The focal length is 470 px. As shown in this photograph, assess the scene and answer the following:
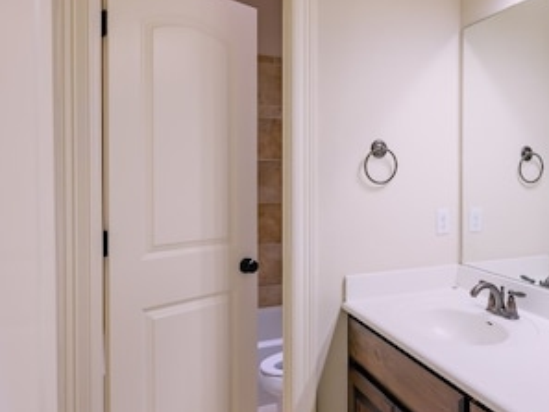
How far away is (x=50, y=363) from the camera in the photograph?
779mm

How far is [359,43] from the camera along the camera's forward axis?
5.90ft

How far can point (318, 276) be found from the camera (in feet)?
5.97

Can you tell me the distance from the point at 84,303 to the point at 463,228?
1.41 meters

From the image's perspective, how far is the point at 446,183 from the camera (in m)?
1.91

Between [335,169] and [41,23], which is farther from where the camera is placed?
[335,169]

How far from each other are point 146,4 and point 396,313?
139 cm

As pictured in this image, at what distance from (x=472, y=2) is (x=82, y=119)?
1502 mm

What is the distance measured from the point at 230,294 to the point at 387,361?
0.75 m

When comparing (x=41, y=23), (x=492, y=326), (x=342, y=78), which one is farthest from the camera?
(x=342, y=78)

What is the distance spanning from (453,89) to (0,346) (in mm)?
1823

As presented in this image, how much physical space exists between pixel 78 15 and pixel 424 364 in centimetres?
144

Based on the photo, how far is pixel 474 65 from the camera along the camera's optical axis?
185cm

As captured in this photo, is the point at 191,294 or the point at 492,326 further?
the point at 191,294

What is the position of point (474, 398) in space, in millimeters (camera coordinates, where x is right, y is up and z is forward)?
(472, -456, 1056)

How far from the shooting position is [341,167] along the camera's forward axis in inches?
71.4

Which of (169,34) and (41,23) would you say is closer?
(41,23)

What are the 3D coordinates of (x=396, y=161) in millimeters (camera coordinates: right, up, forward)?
(501, 181, 1855)

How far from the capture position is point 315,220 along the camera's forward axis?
1788 mm

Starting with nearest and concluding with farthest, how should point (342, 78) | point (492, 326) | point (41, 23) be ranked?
1. point (41, 23)
2. point (492, 326)
3. point (342, 78)

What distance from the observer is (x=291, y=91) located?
68.5 inches

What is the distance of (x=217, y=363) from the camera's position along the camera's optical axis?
204cm

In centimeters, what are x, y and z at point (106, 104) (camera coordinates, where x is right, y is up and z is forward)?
(-51, 34, 172)
